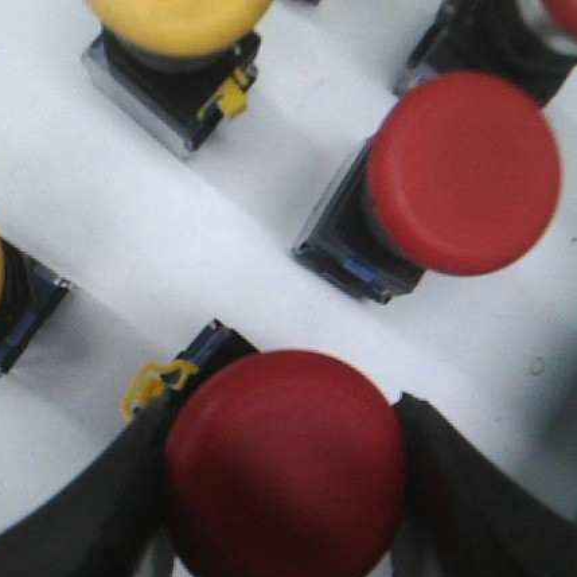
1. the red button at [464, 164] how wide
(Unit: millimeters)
37 mm
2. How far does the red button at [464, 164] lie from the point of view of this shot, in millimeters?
124 mm
